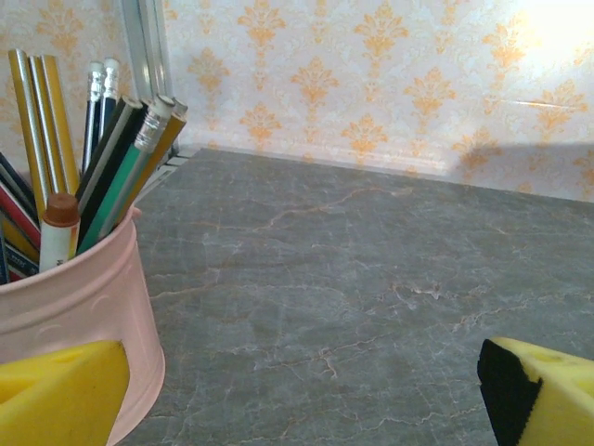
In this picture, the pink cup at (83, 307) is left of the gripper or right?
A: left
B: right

A

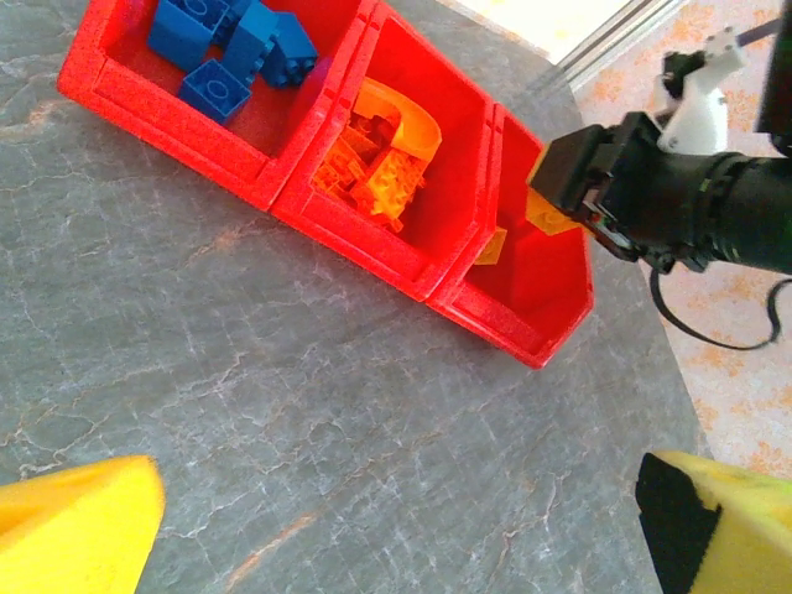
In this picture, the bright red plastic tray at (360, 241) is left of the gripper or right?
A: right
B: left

B

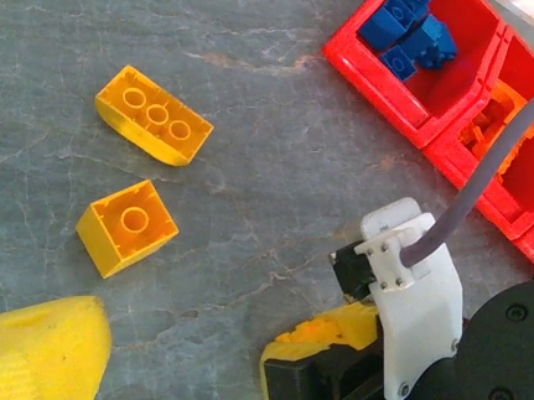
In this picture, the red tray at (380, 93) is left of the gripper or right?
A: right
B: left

A

